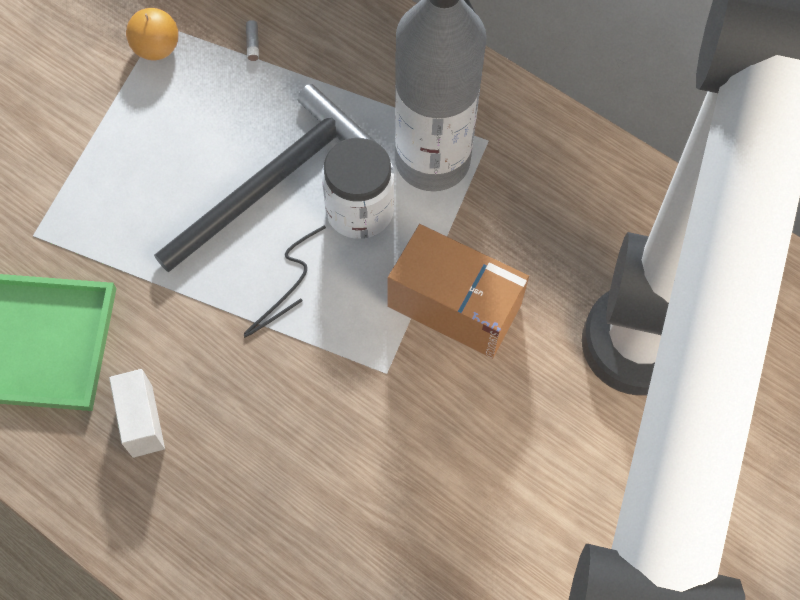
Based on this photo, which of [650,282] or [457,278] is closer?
[650,282]

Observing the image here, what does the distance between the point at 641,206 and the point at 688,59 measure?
290 millimetres

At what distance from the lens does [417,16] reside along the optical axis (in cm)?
105.4

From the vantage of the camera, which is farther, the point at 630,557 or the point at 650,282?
the point at 650,282

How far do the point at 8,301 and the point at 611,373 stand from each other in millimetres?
655

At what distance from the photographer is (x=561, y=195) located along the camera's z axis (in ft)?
4.224

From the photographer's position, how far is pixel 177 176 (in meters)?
1.292

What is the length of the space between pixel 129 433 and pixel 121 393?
4.3 centimetres

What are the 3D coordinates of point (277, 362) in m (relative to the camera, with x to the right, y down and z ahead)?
(-0.132, 0.067, 1.205)

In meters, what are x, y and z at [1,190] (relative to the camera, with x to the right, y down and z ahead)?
(-0.456, -0.125, 1.284)

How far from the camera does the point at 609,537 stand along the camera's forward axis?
3.722 feet

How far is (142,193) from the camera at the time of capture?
128.3 cm

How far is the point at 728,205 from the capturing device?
2.439ft

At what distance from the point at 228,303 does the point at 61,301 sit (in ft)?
0.598

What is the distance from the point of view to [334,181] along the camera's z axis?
117.6cm

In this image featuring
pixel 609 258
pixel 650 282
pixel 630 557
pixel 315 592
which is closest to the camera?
pixel 630 557

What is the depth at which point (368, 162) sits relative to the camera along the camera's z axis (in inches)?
46.65
